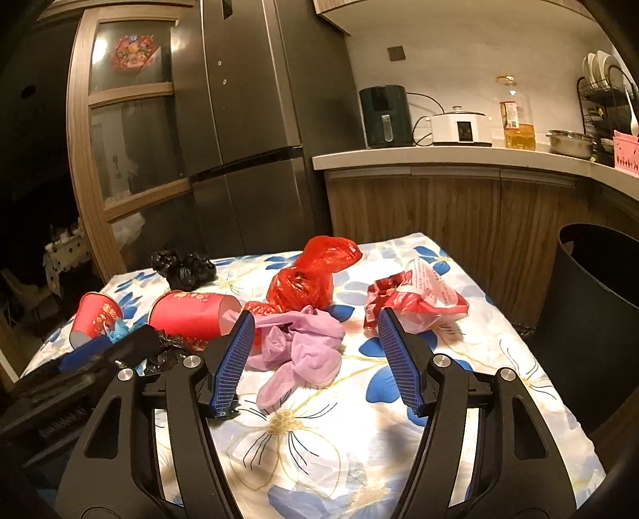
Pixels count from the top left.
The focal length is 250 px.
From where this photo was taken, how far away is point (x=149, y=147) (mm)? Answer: 963 millimetres
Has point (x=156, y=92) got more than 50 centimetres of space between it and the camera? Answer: yes
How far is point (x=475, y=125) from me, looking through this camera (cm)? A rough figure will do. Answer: 67 centimetres
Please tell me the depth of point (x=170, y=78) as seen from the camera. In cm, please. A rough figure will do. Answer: 93 centimetres
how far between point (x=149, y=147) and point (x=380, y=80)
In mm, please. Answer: 1270 millimetres
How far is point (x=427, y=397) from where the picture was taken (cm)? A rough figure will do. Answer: 6 centimetres
